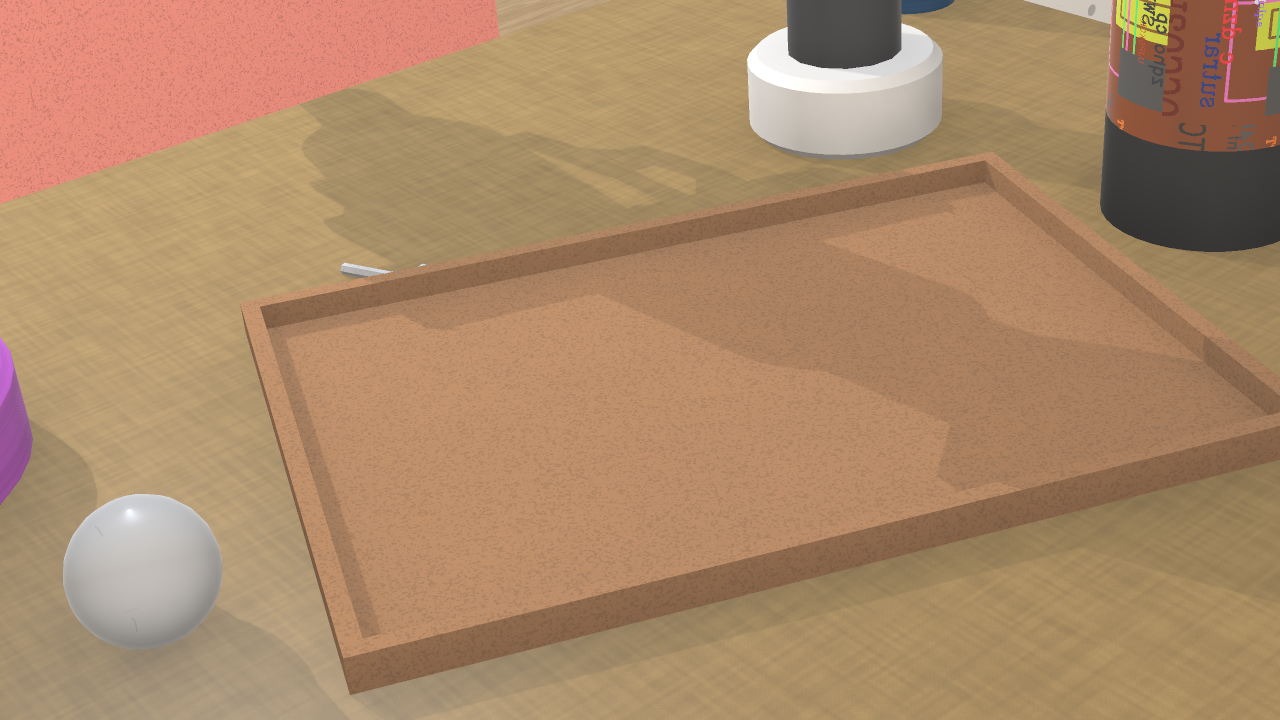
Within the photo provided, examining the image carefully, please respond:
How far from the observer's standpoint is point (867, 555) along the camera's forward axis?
20.88 inches

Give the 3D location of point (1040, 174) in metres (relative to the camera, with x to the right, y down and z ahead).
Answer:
(0.161, -0.075, 0.750)

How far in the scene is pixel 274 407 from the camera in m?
0.606

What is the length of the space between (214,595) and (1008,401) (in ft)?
0.837

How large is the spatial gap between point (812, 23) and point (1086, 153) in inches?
4.91

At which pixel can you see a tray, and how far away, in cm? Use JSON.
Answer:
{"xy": [727, 408], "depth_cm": 60.5}

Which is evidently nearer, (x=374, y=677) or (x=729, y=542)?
(x=374, y=677)

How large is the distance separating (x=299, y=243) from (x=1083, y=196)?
310 millimetres

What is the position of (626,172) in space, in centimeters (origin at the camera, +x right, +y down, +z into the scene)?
(-0.6, -7.9, 77.9)

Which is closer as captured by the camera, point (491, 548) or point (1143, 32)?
point (491, 548)

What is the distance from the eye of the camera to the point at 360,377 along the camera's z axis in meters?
0.639

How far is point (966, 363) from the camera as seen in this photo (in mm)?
619

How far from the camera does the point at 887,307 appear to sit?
656mm

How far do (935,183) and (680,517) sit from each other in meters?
0.239

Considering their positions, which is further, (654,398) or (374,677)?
(654,398)

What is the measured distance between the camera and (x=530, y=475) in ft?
1.897

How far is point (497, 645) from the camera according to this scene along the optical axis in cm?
50.4

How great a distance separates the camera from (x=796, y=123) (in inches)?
30.35
